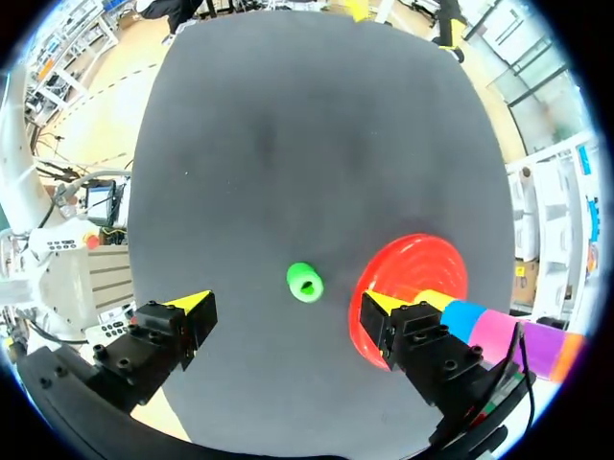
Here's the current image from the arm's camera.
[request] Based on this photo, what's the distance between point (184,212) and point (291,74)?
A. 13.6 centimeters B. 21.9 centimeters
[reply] B.
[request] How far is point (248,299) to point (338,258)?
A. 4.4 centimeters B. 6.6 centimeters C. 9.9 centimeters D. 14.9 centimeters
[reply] C.
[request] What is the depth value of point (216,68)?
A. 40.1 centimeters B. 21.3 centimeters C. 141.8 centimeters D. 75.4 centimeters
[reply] B.
